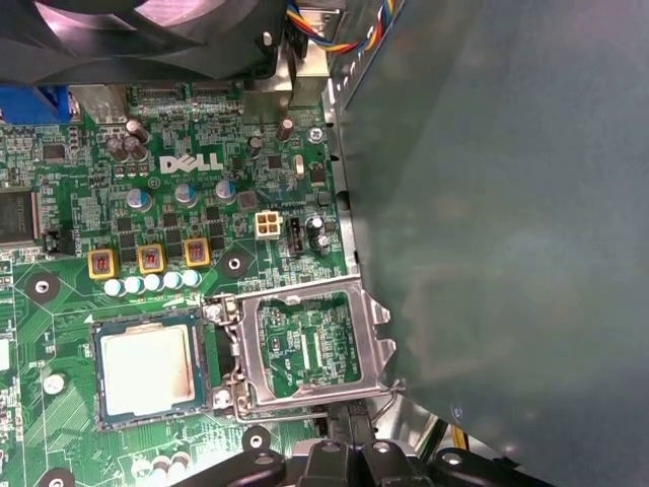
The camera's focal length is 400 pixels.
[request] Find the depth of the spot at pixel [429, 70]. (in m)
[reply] 0.112 meters
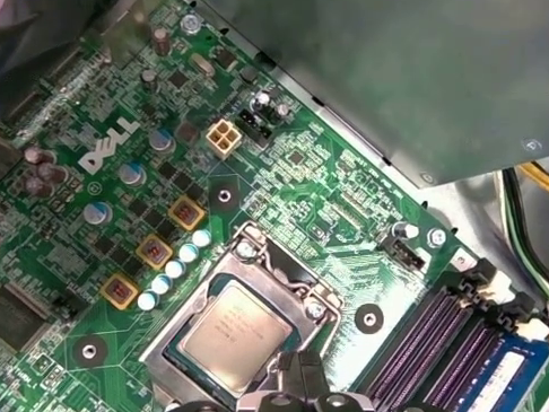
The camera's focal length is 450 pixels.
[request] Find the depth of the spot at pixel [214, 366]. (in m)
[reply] 0.165 meters
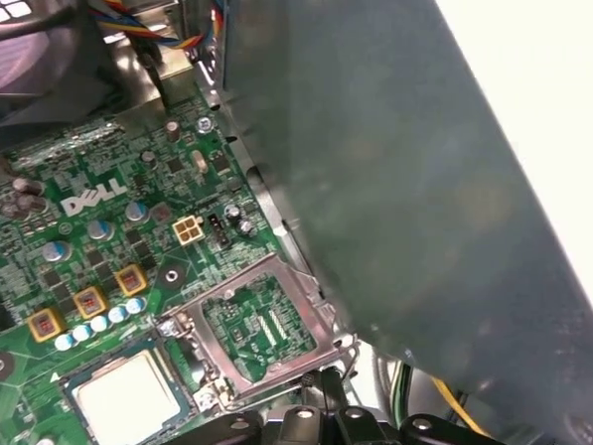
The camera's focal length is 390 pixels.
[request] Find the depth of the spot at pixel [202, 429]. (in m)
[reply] 0.094 meters
